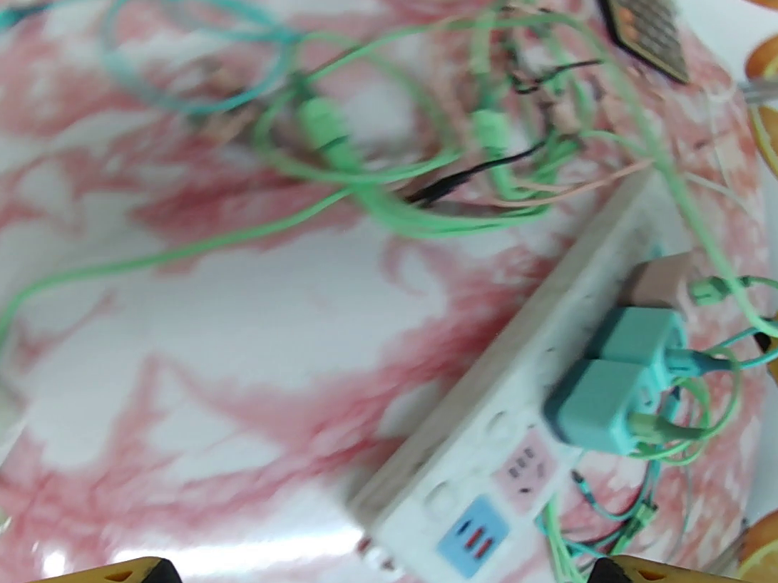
If columns are counted from the image's left edge, is the white power strip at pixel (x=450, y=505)'s column number minus the teal charger plug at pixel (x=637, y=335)'s positive or negative?
negative

Where would the teal charger plug land, bottom or top, once the image is given a quarter-turn counterclockwise?
top

Rotating the picture 90 degrees counterclockwise, which would sit farther right, the white power strip or the teal charger plug?
the white power strip

